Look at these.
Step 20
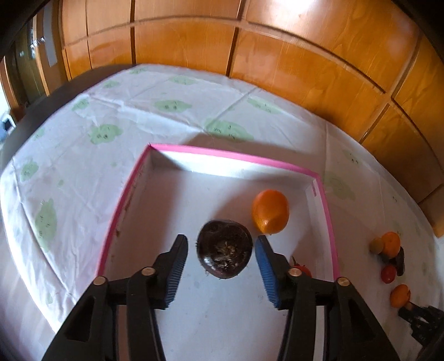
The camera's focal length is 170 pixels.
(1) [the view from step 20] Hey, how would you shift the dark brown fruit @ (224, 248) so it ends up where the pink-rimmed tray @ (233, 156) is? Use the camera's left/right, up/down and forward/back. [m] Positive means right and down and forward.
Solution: (0.010, -0.072, 0.056)
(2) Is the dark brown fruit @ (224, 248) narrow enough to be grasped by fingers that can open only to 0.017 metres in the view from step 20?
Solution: no
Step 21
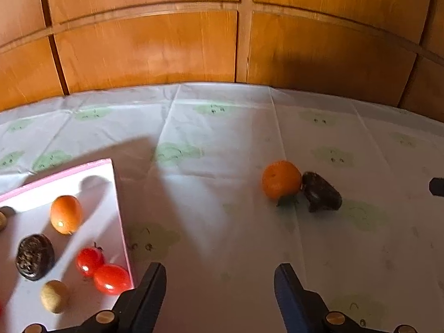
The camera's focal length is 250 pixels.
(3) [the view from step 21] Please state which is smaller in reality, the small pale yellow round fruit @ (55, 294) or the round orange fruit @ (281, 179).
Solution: small pale yellow round fruit
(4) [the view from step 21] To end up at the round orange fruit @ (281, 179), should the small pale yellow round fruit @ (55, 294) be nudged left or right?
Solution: right
